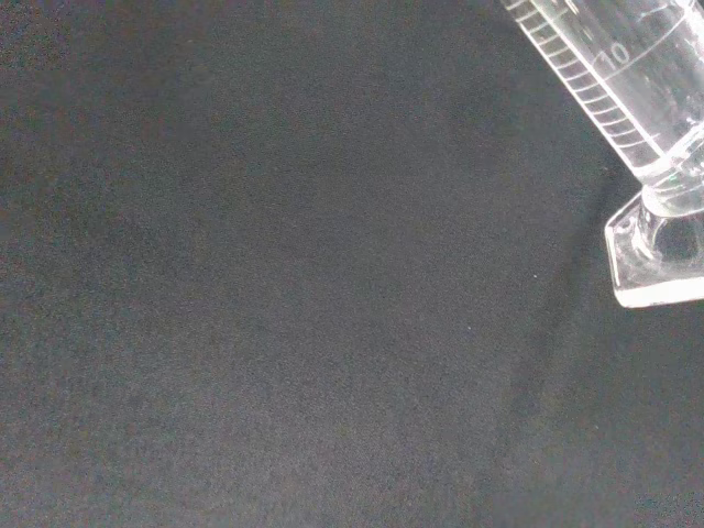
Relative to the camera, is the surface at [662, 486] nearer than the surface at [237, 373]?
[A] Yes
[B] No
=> [B]
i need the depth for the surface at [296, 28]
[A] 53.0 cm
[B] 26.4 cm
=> [B]
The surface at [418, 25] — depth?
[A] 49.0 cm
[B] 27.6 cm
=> [B]
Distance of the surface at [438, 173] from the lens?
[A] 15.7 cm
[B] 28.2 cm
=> [B]
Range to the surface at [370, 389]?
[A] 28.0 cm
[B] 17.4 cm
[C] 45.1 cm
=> [A]
